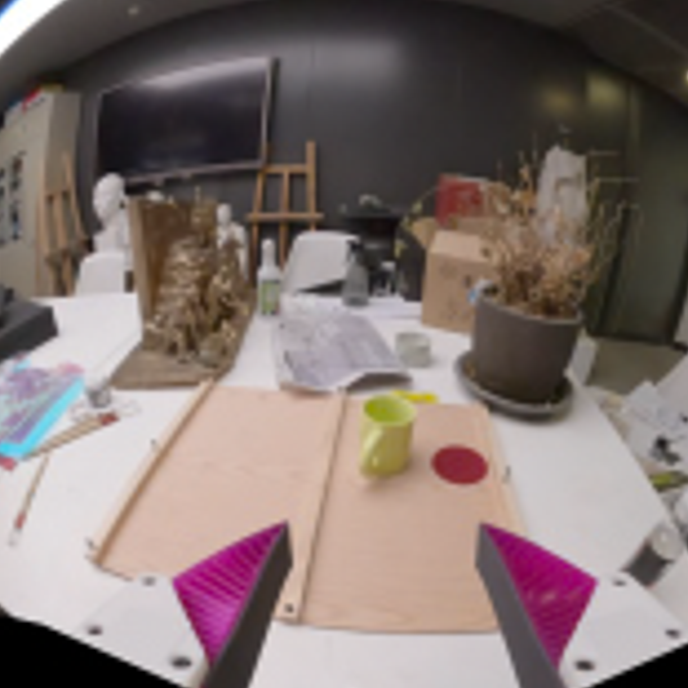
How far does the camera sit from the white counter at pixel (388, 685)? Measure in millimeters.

263 millimeters

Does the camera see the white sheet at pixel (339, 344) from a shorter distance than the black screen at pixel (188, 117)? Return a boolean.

true

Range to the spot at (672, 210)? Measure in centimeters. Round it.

249 centimeters

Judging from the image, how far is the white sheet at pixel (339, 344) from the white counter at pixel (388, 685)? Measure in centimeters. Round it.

75 centimeters

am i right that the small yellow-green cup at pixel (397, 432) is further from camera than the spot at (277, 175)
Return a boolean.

false

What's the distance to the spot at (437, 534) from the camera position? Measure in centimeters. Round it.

45 centimeters

